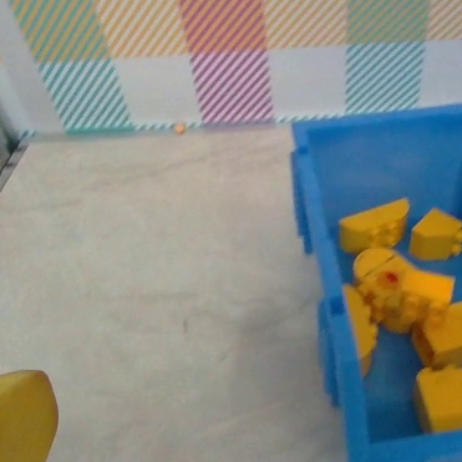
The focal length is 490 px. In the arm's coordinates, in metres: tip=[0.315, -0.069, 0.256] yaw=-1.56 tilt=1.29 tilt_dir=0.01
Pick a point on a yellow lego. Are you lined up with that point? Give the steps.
Yellow lego: pixel (379, 226)
Spot straight below the gripper: below the picture
Gap right in the picture ~ 0.065 m
Gap up in the picture ~ 0.247 m
Picture right, in the arm's axes = (cos(yaw), sin(yaw)) = (cos(-1.56), sin(-1.56)) = (0.011, -1.000)
Picture up, in the arm's axes = (-sin(yaw), cos(yaw)) = (1.000, 0.011)
Move = gap right * picture right + gap up * picture up = 0.065 * (0.011, -1.000) + 0.247 * (1.000, 0.011) = (0.248, -0.062) m
Goal = tip + move = (0.315, -0.069) + (0.248, -0.062) = (0.563, -0.131) m
Length of the move = sqrt(0.248**2 + (-0.062)**2) = 0.256 m
Lined up (within 0.02 m)? 0.256 >= 0.02, so no
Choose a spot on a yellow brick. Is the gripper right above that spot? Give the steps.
Yellow brick: pixel (440, 234)
Spot straight below the gripper: below the picture
Gap right in the picture ~ 0.113 m
Gap up in the picture ~ 0.234 m
Picture right, in the arm's axes = (cos(yaw), sin(yaw)) = (cos(-1.56), sin(-1.56)) = (0.011, -1.000)
Picture up, in the arm's axes = (-sin(yaw), cos(yaw)) = (1.000, 0.011)
Move = gap right * picture right + gap up * picture up = 0.113 * (0.011, -1.000) + 0.234 * (1.000, 0.011) = (0.235, -0.110) m
Goal = tip + move = (0.315, -0.069) + (0.235, -0.110) = (0.550, -0.179) m
Length of the move = sqrt(0.235**2 + (-0.110)**2) = 0.259 m
Lined up (within 0.02 m)? 0.259 >= 0.02, so no
